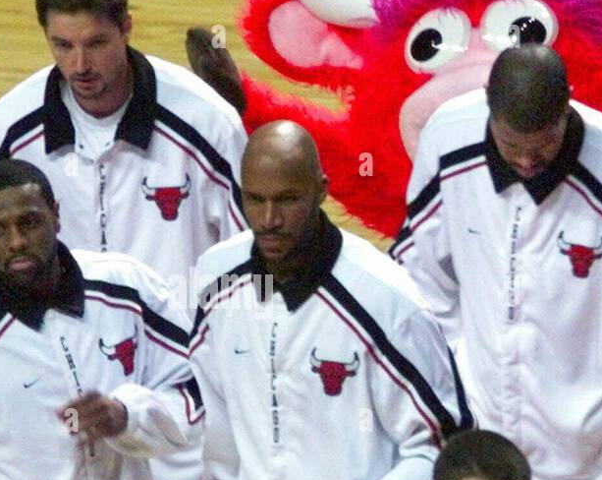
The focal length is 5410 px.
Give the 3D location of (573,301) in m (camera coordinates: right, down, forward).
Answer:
(0.51, 0.12, 10.17)

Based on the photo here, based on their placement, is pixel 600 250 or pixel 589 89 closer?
pixel 600 250

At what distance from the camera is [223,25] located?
64.9 ft

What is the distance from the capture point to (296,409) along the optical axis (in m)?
9.37

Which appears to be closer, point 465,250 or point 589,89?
point 465,250

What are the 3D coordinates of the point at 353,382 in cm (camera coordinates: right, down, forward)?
(9, 24, 930)

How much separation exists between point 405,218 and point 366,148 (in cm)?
123

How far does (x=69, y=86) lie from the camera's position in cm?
1080

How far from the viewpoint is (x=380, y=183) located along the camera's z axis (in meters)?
12.7

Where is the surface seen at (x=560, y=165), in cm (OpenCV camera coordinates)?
(48, -14, 1012)

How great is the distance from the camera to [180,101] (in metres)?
10.7

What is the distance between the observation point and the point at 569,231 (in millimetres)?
10120

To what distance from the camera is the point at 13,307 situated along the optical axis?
367 inches

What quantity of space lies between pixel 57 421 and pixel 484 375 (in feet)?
4.51

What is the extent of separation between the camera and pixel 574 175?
33.2ft

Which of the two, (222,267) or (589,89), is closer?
(222,267)

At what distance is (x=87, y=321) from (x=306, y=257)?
0.40 meters

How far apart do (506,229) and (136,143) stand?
843 mm

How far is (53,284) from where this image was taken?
9362 mm

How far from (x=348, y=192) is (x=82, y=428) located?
373 centimetres

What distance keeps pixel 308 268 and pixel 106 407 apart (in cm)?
50
